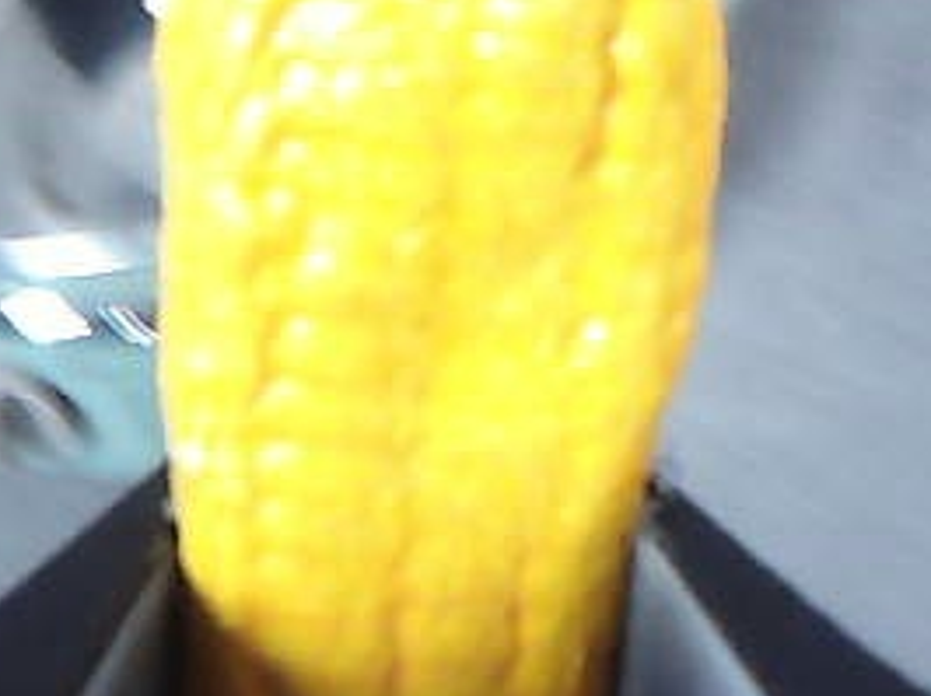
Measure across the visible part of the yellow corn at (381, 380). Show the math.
True span: about 3.4 cm
Edges: (163, 376), (670, 386)
Span in the image = sqrt((670 - 163)^2 + (386 - 376)^2) = 507 px
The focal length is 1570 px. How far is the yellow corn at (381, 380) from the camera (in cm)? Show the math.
Depth = focal length * true span / span in the image = 1570 * 3.4 / 507 = 10.5 cm
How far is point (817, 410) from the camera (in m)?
0.43
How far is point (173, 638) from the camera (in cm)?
11.2
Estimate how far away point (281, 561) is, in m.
0.10
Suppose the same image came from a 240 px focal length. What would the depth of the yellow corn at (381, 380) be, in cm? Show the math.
Depth = focal length * true span / span in the image = 240 * 3.4 / 507 = 1.6 cm
